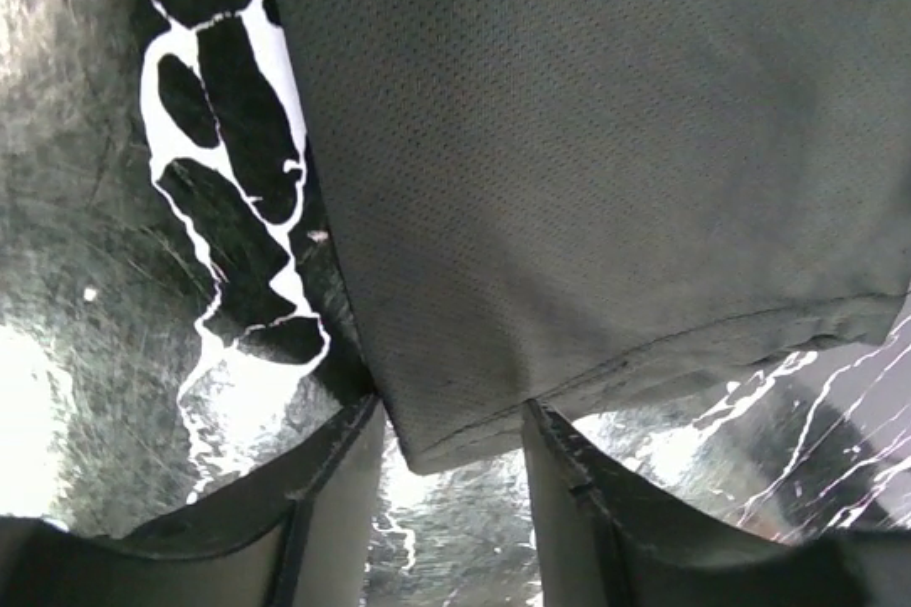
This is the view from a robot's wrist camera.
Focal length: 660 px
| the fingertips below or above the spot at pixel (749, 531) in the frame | Above. |
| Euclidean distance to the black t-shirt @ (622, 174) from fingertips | 6.4cm. |
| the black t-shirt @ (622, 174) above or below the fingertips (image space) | Above. |
